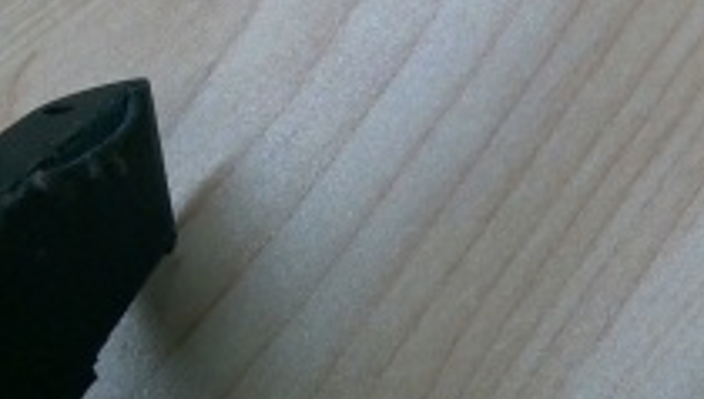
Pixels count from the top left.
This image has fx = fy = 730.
From where the picture was taken, the surface at (551, 108) is about 9.8 cm away.
In this image, the depth of the surface at (568, 256) is roughly 9.2 cm.
Looking at the surface at (528, 363) and the surface at (165, 48), the camera sits closer to the surface at (528, 363).
The range from the camera to the surface at (484, 31) is 10.3 cm.
A straight line from the surface at (165, 48) to the surface at (310, 377) would be 5.2 cm long.
The actual distance between the surface at (551, 108) and the surface at (541, 212) is close to 1.5 cm.
The 3D distance between the surface at (484, 31) and the surface at (568, 256) comes to 3.5 cm.
